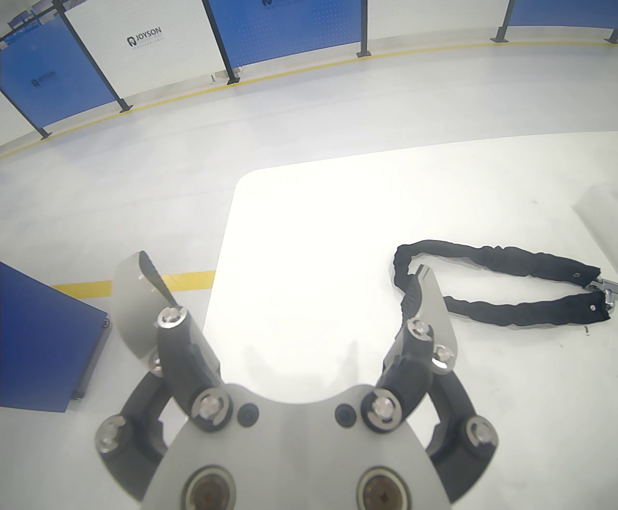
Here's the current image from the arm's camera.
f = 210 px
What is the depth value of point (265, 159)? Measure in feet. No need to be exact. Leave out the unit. 5
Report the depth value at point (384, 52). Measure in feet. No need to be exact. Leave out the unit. 7
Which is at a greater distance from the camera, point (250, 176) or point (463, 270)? point (250, 176)
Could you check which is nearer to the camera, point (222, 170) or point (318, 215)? point (318, 215)
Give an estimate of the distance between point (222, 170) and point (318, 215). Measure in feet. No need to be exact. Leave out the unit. 5
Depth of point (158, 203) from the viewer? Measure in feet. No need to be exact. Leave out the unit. 5
